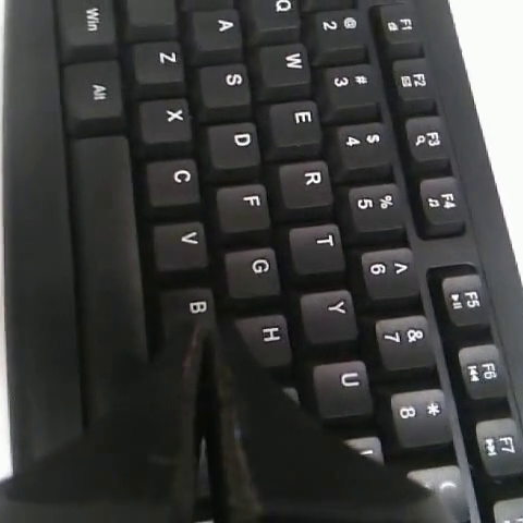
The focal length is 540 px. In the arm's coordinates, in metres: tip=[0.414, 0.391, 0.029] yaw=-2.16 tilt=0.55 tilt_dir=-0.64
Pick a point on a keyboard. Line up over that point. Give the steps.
Keyboard: pixel (287, 185)
Going straight down, the gripper lands at: (200, 383)
Offset right in the picture ≈ 0.024 m
Offset up in the picture ≈ 0.054 m
Picture right, in the arm's axes = (cos(yaw), sin(yaw)) = (cos(-2.16), sin(-2.16)) = (-0.556, -0.831)
Picture up, in the arm's axes = (-sin(yaw), cos(yaw)) = (0.831, -0.556)
Move = offset right · picture right + offset up · picture up = 0.024 · (-0.556, -0.831) + 0.054 · (0.831, -0.556) = (0.032, -0.050) m
Target = tip + move = (0.414, 0.391) + (0.032, -0.050) = (0.446, 0.341) m
Length of the move = √(0.032² + (-0.050)²) = 0.059 m
Lined up already (within 0.02 m)? 0.059 ≥ 0.02, so no
